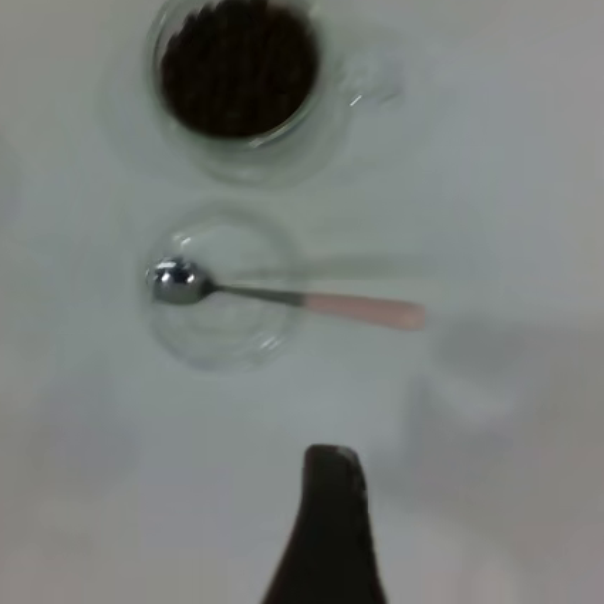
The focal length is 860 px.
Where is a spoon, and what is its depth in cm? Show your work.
Pixel: (274, 294)
Endpoints: (148, 277), (421, 306)
Size in the image = sqrt((421 - 148)**2 + (306 - 277)**2) = 275 px
True size ~ 14.7 cm
Depth = focal length * true size / size in the image = 860 * 14.7 / 275 = 46.0 cm
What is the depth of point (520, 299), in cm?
44.2
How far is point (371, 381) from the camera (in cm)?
44.9
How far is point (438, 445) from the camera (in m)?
0.44
